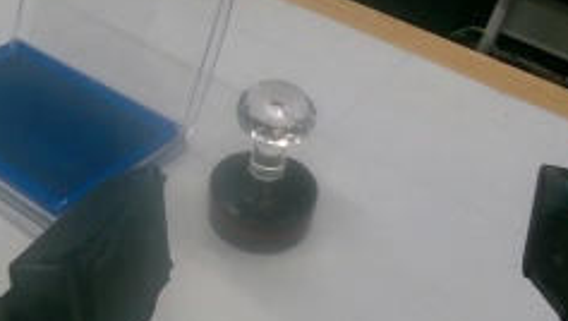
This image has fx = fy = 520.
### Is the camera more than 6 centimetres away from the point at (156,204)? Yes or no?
yes

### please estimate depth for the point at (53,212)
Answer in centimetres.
~23.4 centimetres

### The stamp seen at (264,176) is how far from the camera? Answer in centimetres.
~24.6 centimetres

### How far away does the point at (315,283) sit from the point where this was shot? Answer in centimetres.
~24.0 centimetres

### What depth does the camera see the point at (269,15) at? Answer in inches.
~17.8 inches

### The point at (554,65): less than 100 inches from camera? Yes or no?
yes

